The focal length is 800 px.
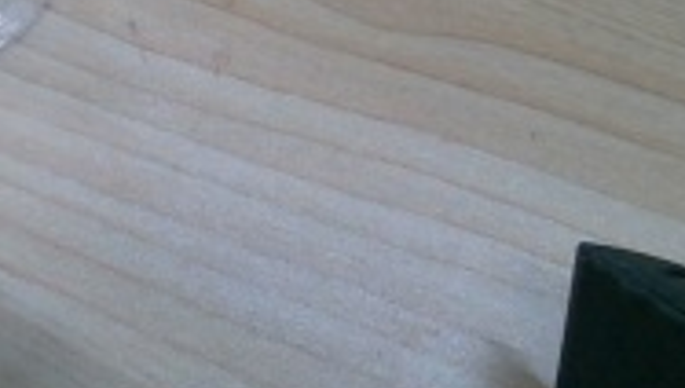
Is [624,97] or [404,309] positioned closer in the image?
[404,309]

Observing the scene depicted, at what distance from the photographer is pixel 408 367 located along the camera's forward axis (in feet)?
0.355

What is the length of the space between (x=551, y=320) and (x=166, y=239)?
5.4cm

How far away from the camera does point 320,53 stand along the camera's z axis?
135 mm

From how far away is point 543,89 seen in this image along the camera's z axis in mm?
138

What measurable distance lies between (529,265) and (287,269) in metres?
0.034

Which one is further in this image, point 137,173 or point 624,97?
point 624,97

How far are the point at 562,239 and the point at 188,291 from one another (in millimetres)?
55

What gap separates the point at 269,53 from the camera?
0.438 ft

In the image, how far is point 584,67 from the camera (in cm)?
14.2

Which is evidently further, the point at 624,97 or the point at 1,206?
the point at 624,97

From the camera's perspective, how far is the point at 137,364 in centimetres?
10.2

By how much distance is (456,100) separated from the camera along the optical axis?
5.27 inches

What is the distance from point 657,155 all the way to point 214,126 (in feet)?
0.224

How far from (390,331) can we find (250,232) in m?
0.024

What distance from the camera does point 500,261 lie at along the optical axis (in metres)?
0.119

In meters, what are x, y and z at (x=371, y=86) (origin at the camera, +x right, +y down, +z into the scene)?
(0.004, -0.017, 0.133)

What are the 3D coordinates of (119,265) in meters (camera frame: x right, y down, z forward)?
(-0.032, 0.010, 0.109)

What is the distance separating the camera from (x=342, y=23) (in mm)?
140

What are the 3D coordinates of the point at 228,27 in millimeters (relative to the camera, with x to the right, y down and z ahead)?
(-20, -28, 136)
